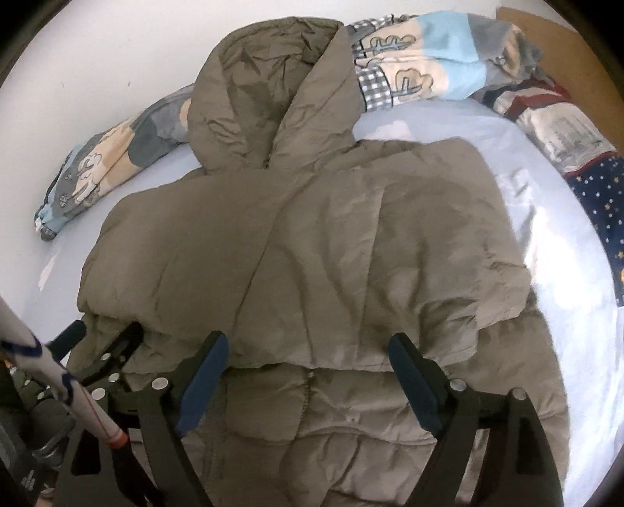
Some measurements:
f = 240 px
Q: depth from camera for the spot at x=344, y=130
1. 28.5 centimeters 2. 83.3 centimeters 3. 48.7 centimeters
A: 1
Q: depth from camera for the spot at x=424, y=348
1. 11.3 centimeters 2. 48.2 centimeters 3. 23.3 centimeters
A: 1
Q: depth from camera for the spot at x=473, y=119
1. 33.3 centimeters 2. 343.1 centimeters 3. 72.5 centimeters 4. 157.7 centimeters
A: 1
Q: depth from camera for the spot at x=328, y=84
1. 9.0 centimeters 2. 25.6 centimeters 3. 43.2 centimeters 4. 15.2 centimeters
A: 2
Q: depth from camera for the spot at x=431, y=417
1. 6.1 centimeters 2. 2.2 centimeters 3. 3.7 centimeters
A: 1
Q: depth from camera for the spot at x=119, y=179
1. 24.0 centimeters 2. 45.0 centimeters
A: 2
